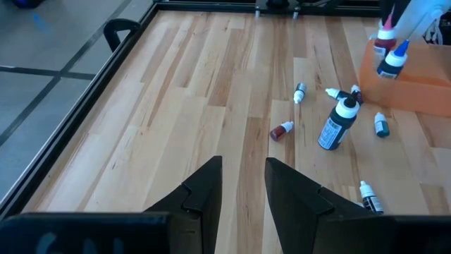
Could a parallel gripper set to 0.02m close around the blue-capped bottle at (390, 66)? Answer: nope
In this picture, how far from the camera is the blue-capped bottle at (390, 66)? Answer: approximately 0.377m
